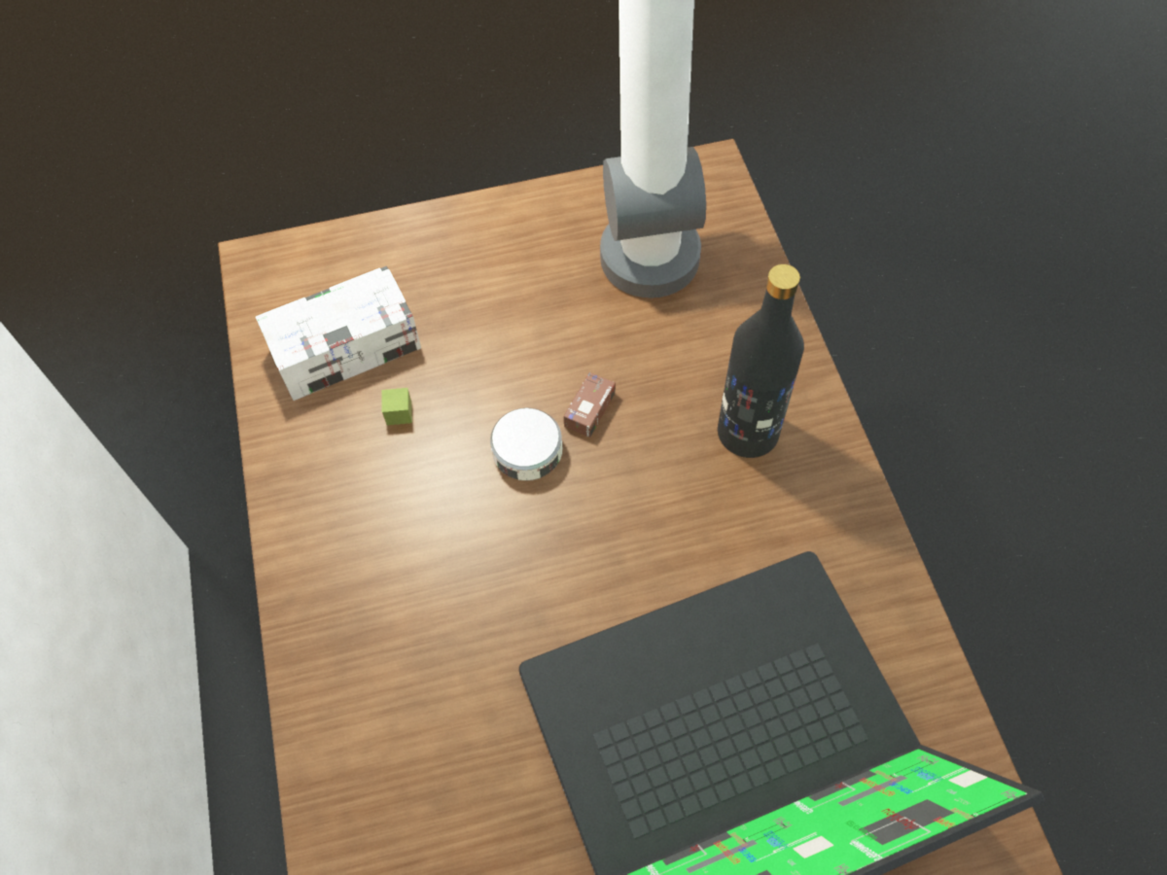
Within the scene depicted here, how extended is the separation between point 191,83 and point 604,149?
1131 millimetres

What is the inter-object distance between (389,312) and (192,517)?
44.15 inches

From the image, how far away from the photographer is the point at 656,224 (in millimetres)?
1309

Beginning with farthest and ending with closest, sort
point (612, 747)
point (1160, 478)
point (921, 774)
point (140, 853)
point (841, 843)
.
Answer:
1. point (1160, 478)
2. point (140, 853)
3. point (612, 747)
4. point (921, 774)
5. point (841, 843)

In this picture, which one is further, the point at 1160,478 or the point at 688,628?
the point at 1160,478

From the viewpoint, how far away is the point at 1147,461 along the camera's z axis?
2.260 metres

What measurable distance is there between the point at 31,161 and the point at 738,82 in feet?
6.013

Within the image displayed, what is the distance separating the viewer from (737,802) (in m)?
1.085

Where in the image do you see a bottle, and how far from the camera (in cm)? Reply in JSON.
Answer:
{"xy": [762, 370], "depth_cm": 113.2}

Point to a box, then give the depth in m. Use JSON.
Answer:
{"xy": [589, 404], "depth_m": 1.305}

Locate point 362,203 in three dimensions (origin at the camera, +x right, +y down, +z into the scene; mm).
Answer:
(-545, -576, 2651)

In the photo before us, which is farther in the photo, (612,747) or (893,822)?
(612,747)

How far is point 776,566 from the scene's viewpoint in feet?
3.975

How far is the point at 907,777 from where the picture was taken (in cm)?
103.4

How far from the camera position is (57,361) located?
2.433 metres

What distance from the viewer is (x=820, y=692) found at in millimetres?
1138

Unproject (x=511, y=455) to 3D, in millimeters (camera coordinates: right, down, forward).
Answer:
(-85, 21, 1262)

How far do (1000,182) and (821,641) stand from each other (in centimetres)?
187.5

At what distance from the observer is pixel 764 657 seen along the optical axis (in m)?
1.159
